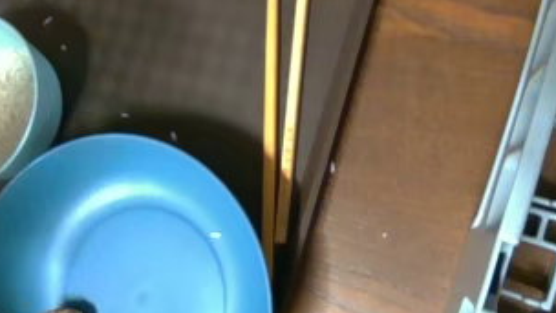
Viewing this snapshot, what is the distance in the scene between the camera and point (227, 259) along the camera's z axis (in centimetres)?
37.0

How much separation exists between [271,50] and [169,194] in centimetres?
11.4

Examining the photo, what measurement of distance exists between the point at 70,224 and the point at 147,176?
0.222 ft

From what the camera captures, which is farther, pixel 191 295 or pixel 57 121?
pixel 57 121

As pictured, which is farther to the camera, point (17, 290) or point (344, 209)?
point (17, 290)

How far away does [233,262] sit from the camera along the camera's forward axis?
368 millimetres

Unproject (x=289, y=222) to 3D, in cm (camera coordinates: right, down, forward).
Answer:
(0.7, 4.1, 36.8)

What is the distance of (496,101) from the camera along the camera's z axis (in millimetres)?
349

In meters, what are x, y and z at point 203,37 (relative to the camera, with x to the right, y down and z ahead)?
(-0.050, -0.080, 0.396)

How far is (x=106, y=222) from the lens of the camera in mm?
398

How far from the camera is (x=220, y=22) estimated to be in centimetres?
39.4

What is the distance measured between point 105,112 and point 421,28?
219 millimetres

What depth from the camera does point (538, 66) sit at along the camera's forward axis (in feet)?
0.906

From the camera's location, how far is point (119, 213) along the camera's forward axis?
0.397m

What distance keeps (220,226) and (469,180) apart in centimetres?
15.2

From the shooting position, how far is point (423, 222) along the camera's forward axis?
0.352 meters

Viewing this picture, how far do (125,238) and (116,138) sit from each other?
74mm

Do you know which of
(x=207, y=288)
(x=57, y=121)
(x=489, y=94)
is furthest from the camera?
(x=57, y=121)

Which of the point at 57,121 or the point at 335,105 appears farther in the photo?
the point at 57,121

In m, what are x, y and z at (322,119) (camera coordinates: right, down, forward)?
(0.028, -0.023, 0.369)

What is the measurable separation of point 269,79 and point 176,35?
0.075 meters

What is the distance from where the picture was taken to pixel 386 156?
362 millimetres

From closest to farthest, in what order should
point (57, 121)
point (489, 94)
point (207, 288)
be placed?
point (489, 94) < point (207, 288) < point (57, 121)
